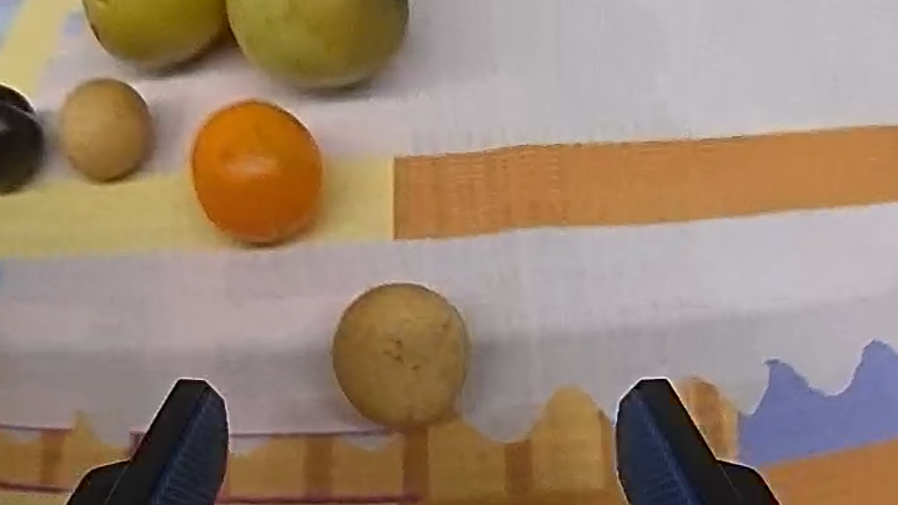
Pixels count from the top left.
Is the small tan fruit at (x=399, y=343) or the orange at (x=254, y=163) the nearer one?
the small tan fruit
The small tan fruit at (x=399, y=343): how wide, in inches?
1.0 inches
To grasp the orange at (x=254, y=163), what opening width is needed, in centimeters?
3.1 centimeters
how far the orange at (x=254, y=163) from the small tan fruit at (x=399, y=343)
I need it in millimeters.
54 millimeters
